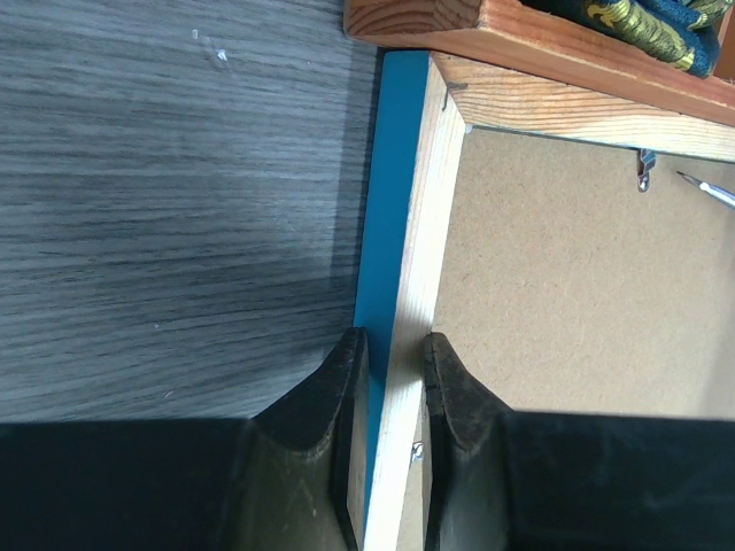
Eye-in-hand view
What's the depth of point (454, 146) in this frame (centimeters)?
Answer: The camera is 13.1 centimeters from point (454, 146).
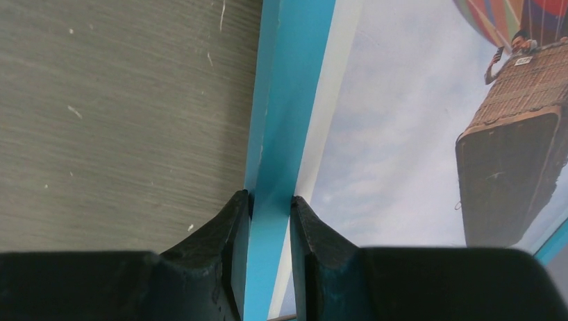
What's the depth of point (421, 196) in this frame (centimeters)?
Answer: The camera is 27.8 centimeters from point (421, 196).
